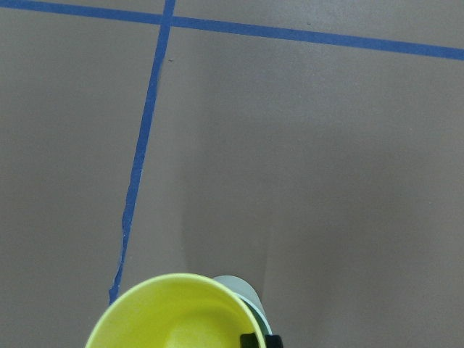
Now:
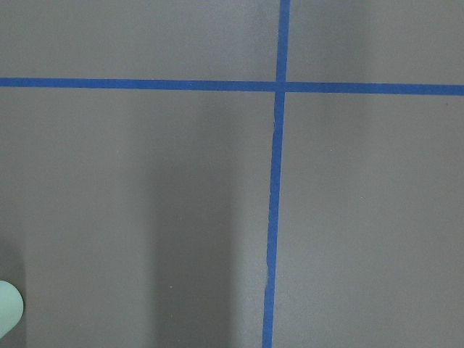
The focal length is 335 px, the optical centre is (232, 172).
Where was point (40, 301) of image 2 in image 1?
[281, 307]
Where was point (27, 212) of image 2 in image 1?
[277, 191]
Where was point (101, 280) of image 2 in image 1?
[368, 288]
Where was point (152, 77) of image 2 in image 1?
[460, 47]
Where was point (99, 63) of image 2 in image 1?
[394, 23]
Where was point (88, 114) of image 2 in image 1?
[374, 80]
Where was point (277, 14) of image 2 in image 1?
out of view
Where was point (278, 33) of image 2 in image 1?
out of view
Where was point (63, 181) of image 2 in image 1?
[331, 158]
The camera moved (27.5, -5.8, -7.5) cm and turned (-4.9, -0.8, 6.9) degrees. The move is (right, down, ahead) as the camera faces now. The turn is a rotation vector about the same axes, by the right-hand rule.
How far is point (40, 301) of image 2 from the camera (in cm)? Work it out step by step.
In image 1: (281, 307)
Lens distortion: small
Corrected for the turn = (281, 307) rotated by (4.9, 0.8, -6.9) degrees = (298, 268)
Shift in x = 298 − 40 = 258 px
Pixels from centre = 298 − 232 = 66 px
Depth = (focal length × move right − pixels from centre × move ahead) ÷ shift = (335 × 27.5 − 66 × (-7.5)) ÷ 258 = (9212.5 − (-495)) ÷ 258 = 9707.5 ÷ 258 = 37.6 cm
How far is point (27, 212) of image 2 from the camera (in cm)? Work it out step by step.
In image 1: (277, 191)
Lens distortion: small
Corrected for the turn = (277, 191) rotated by (4.9, 0.8, -6.9) degrees = (282, 157)
Shift in x = 282 − 27 = 255 px
Pixels from centre = 282 − 232 = 50 px
Depth = (focal length × move right − pixels from centre × move ahead) ÷ shift = (335 × 27.5 − 50 × (-7.5)) ÷ 255 = (9212.5 − (-375)) ÷ 255 = 9587.5 ÷ 255 = 37.6 cm
